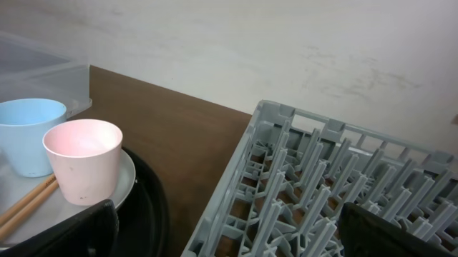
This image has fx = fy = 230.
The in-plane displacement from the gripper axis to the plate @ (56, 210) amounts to 20.0 centimetres to the left and 12.8 centimetres down.
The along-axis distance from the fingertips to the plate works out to 13.0 centimetres.
